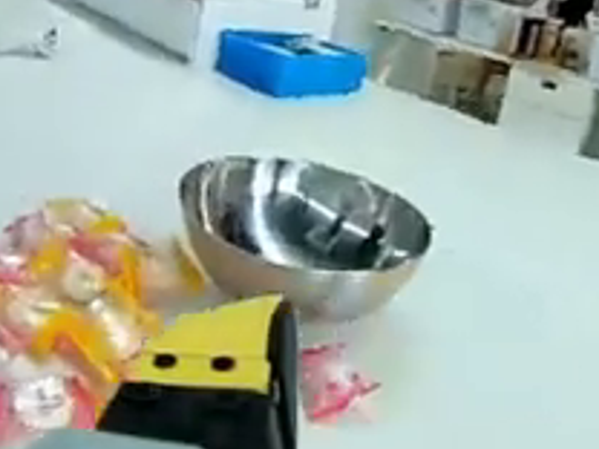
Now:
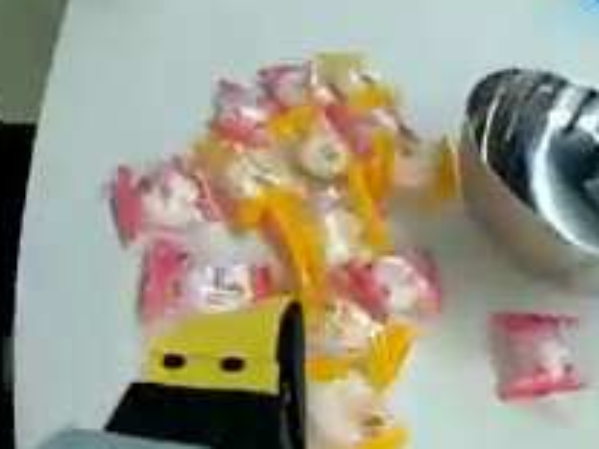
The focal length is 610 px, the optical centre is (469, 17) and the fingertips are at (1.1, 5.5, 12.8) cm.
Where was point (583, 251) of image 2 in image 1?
[320, 280]
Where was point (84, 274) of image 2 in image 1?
out of view
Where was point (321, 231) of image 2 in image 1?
[104, 334]
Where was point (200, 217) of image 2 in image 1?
[4, 354]
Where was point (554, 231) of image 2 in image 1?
[296, 270]
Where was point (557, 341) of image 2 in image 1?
[335, 360]
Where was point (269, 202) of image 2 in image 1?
[55, 326]
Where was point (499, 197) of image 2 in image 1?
[237, 259]
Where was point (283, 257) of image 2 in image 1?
[82, 367]
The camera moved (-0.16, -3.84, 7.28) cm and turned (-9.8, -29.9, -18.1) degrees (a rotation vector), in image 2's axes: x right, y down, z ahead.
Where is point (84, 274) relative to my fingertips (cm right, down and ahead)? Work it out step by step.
Same point in image 1: out of view, so can't triangulate
Depth ≈ 24.8 cm
Right of the camera ≈ -19.9 cm
Down from the camera ≈ 13.4 cm
From the fingertips = (right, down, depth) - fingertips = (-19.9, 13.4, 24.8) - (1.1, 5.5, 12.8) = (-21.0, 7.9, 12.0) cm
Would closing now pinch that exact spot? no
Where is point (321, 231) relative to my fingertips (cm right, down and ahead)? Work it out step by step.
Same point in image 1: (104, 334)
Lens distortion: too large to triangulate
Depth ≈ 31.3 cm
Right of the camera ≈ -8.1 cm
Down from the camera ≈ 11.8 cm
From the fingertips = (right, down, depth) - fingertips = (-8.1, 11.8, 31.3) - (1.1, 5.5, 12.8) = (-9.2, 6.3, 18.5) cm
Would closing now pinch that exact spot? no
